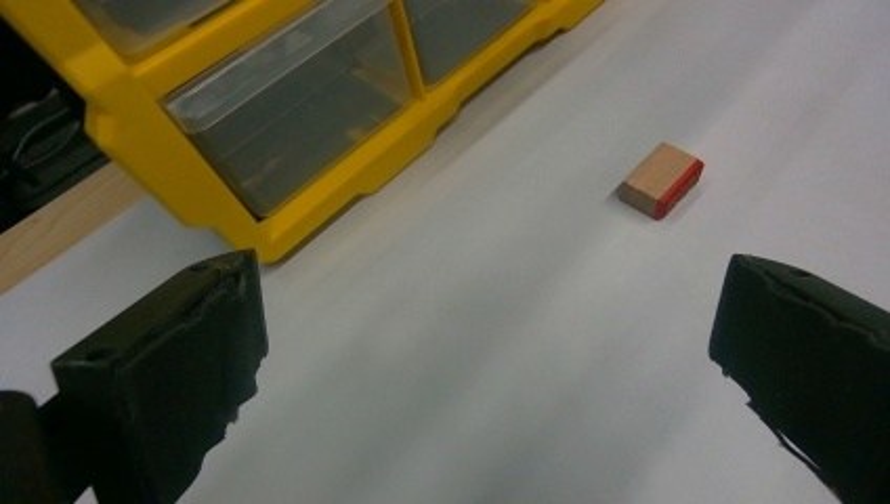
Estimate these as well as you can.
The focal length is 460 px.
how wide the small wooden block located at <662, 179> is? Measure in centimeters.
2.6
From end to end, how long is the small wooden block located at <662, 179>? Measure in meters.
0.038
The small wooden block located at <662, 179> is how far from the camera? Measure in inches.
8.9
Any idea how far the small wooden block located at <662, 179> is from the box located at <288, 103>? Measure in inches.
7.2
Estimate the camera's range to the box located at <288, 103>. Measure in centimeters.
21.1
